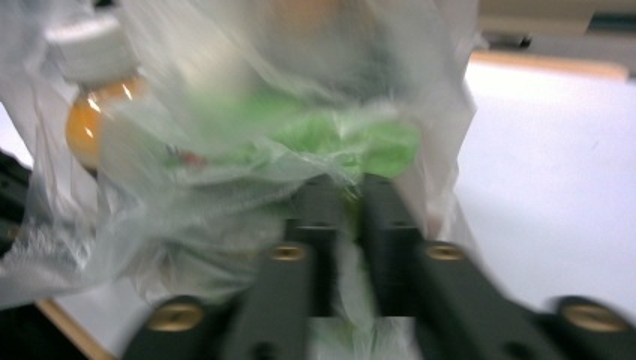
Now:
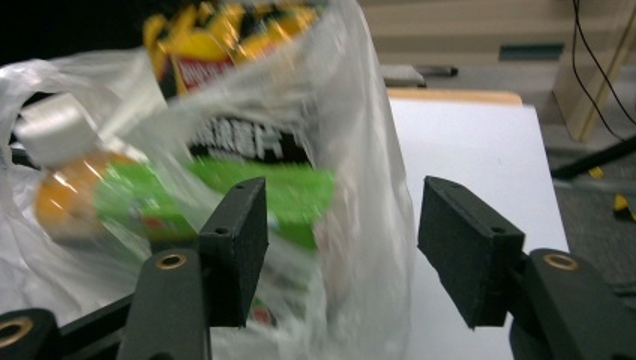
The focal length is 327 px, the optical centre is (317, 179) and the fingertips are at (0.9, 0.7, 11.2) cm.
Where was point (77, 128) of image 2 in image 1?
[114, 42]
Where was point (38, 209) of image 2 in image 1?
[68, 132]
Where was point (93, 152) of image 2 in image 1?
[132, 75]
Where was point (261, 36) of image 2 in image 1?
out of view
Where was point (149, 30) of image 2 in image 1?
out of view
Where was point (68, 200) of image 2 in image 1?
[100, 127]
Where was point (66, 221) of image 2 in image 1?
[99, 152]
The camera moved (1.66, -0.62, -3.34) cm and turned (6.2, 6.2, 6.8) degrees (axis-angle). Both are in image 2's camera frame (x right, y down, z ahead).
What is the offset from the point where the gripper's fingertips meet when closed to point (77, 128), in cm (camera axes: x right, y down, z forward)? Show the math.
In image 1: (114, 42)
Lens distortion: small
Without the rotation = (114, 42) rotated by (-6.2, -6.2, -6.8) degrees = (56, 101)
Shift in y = 101 − 128 = -27 px
Pixels from centre = 101 − 179 = -78 px
Depth = (focal length × move down − pixels from centre × move ahead) / shift = (327 × (-0.62) − (-78) × (-3.34)) / (-27) = (-202.74 − 260.52) / (-27) = -463.26 / (-27) = 17.2 cm
Right of the camera ≈ -12.8 cm
Down from the camera ≈ -2.7 cm
From the fingertips = (right, down, depth) − fingertips = (-12.8, -2.7, 17.2) − (0.9, 0.7, 11.2) = (-13.7, -3.4, 6.0) cm
Between the fingers? no
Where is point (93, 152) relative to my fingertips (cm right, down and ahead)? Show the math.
In image 1: (132, 75)
Lens distortion: small
Without the rotation = (132, 75) rotated by (-6.2, -6.2, -6.8) degrees = (78, 132)
Shift in y = 132 − 152 = -20 px
Pixels from centre = 132 − 179 = -47 px
Depth = (focal length × move down − pixels from centre × move ahead) / shift = (327 × (-0.62) − (-47) × (-3.34)) / (-20) = (-202.74 − 156.98) / (-20) = -359.72 / (-20) = 18.0 cm
Right of the camera = (x − centre x) × depth / focal length = (93 − 317) × 18.0 / 327 = -12.3 cm
Down from the camera = (y − centre y) × depth / focal length = (152 − 179) × 18.0 / 327 = -1.5 cm
From the fingertips = (right, down, depth) − fingertips = (-12.3, -1.5, 18.0) − (0.9, 0.7, 11.2) = (-13.2, -2.2, 6.8) cm
Between the fingers? no
